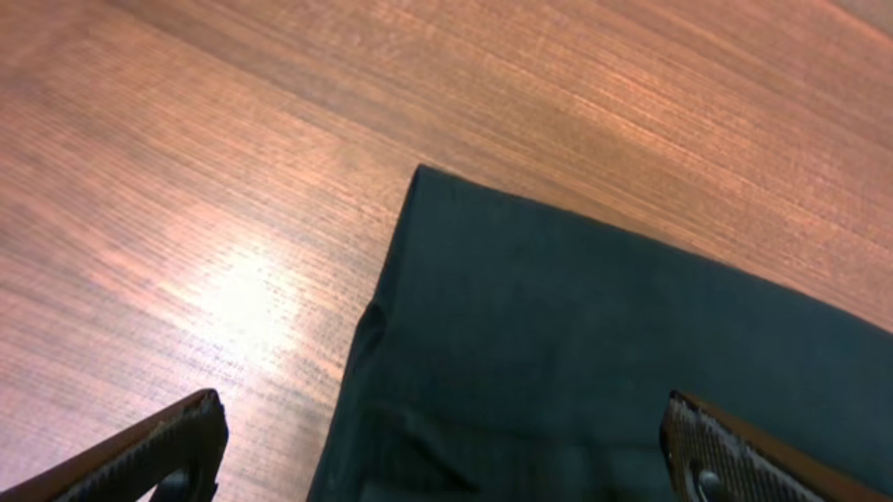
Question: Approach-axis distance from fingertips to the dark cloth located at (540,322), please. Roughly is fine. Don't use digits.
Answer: Four inches.

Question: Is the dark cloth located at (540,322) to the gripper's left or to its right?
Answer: Right.

